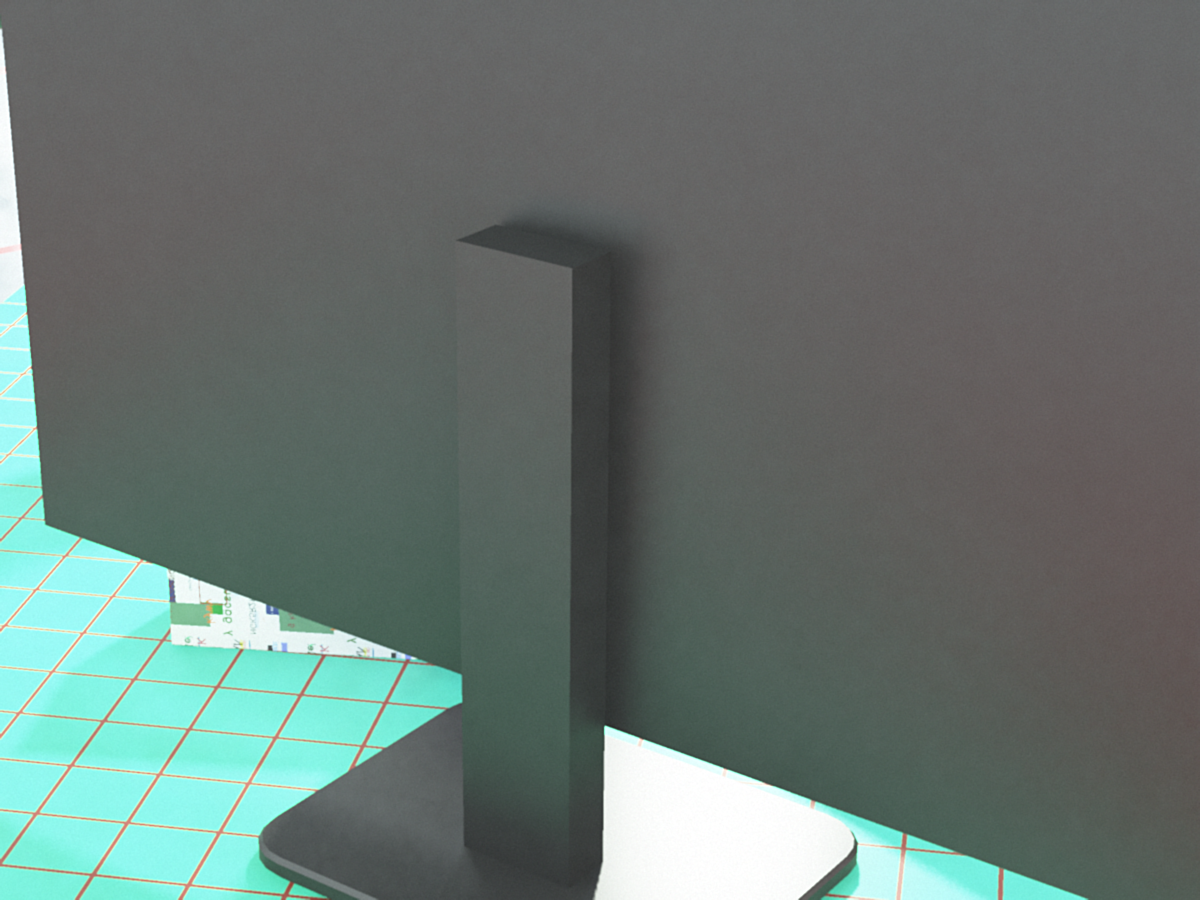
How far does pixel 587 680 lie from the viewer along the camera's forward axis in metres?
0.977

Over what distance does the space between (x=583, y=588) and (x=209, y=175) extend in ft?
0.806

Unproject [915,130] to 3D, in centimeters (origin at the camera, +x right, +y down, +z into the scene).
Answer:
(10.7, -10.9, 82.6)

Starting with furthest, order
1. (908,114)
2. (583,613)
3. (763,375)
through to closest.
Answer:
(583,613) → (763,375) → (908,114)

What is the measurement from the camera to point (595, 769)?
3.276ft

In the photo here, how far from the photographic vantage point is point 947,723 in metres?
0.897

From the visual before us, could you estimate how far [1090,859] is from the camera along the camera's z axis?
87.9cm

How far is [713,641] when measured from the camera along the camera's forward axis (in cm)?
95.0

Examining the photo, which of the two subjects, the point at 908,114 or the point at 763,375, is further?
the point at 763,375

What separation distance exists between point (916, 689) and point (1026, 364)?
0.141m

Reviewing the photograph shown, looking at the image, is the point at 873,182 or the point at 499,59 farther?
the point at 499,59

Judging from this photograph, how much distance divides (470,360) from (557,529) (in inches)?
2.91

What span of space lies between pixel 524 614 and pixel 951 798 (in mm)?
184

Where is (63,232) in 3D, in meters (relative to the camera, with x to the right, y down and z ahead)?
(-0.243, -0.098, 1.098)

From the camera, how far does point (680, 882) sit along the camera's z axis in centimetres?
100.9

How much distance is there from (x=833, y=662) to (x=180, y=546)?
0.348 meters

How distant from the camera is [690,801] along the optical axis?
106.8cm

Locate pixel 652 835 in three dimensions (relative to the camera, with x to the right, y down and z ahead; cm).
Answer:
(2.3, 16.5, 104.2)

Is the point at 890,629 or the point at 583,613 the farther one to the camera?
the point at 583,613

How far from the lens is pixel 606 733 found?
3.748 ft

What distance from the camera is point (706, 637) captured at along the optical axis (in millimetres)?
952

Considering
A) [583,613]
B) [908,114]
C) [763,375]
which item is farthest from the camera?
[583,613]

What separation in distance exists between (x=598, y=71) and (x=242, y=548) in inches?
12.42
